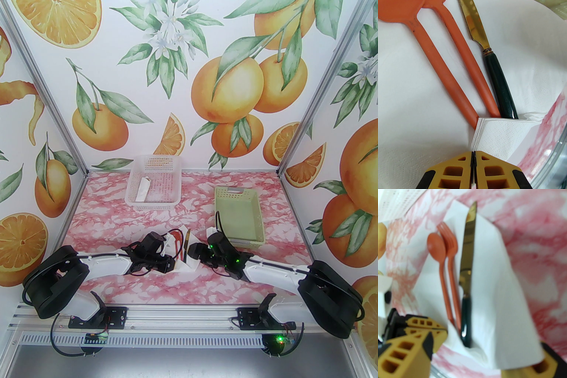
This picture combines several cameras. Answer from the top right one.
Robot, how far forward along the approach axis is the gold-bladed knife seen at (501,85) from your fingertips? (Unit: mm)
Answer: The gold-bladed knife seen at (501,85): 26 mm.
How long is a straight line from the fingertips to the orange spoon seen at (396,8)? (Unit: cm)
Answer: Around 11.5 cm, I'd say.
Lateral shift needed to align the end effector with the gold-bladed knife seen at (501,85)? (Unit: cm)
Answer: Estimate: 2.8 cm to the right.
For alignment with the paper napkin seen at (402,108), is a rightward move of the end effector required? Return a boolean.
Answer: False
